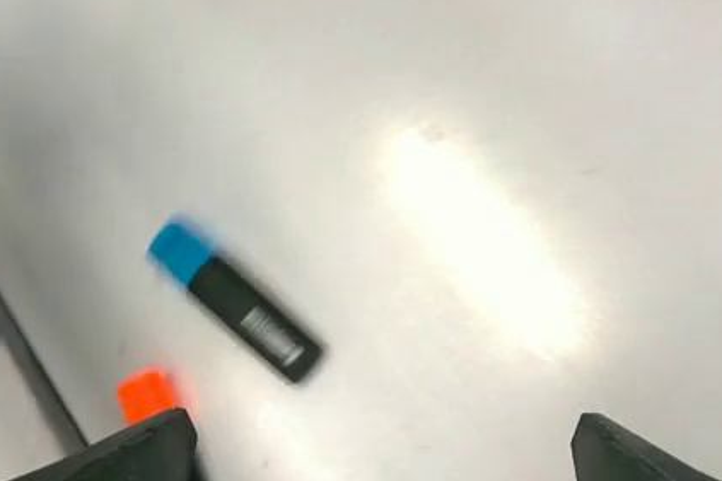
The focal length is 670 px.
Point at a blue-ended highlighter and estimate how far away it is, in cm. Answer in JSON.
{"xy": [183, 251], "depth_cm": 33.9}
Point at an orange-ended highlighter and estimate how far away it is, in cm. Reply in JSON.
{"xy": [145, 393], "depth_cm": 33.7}
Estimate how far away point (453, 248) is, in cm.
31.6
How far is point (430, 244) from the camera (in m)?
0.32
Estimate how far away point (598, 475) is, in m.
0.13
